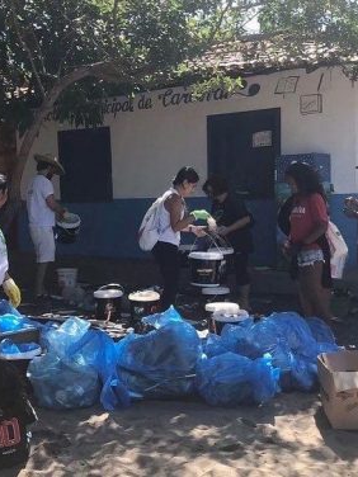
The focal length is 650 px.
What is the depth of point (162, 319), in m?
5.514
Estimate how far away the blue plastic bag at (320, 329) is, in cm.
559.8
